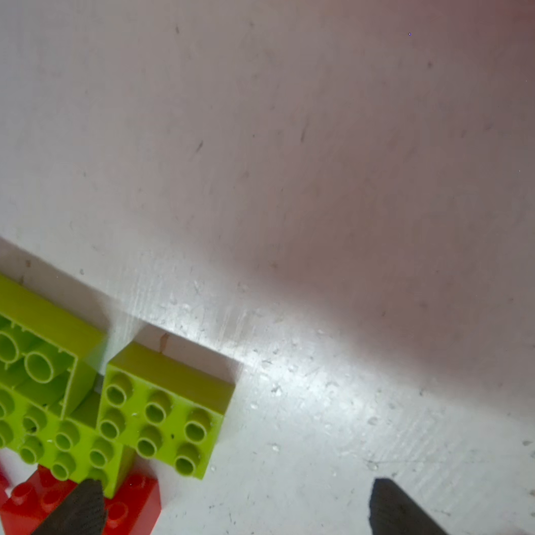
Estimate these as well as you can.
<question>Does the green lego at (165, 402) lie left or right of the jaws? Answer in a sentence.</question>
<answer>The answer is left.</answer>
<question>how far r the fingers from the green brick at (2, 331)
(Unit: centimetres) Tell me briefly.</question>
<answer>About 10.5 cm from the green brick at (2, 331).</answer>
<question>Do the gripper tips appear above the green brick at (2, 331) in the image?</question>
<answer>No.</answer>
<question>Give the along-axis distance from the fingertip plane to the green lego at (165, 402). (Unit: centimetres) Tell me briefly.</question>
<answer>3.5 cm in the pointing direction.</answer>
